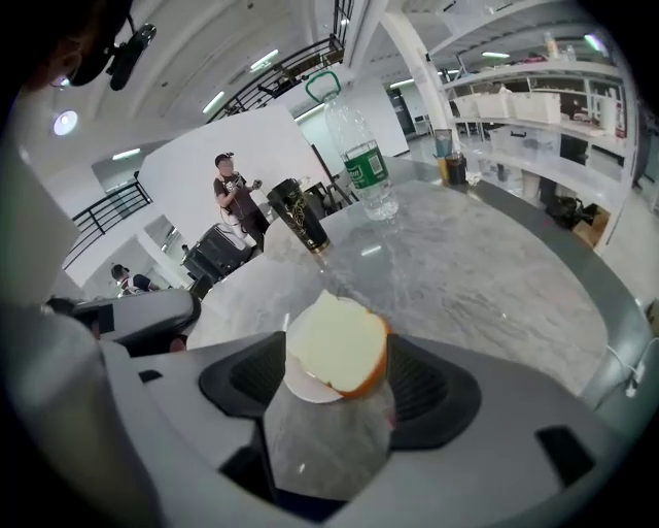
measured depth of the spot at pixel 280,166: 238.1 centimeters.
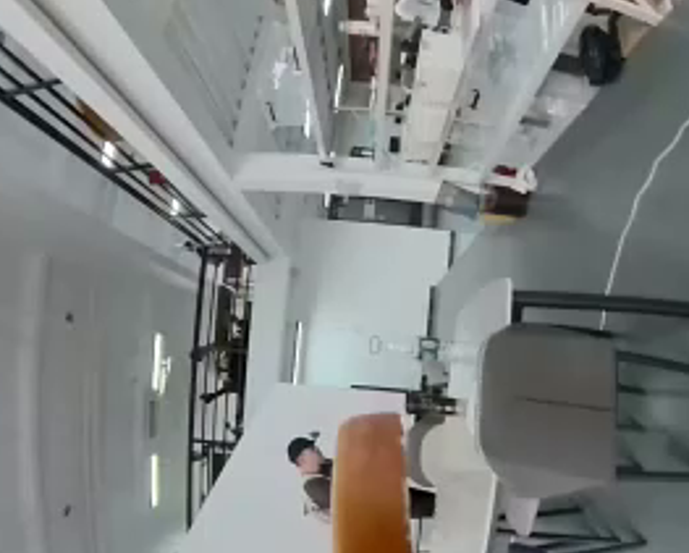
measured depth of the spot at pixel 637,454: 113.4 centimeters.
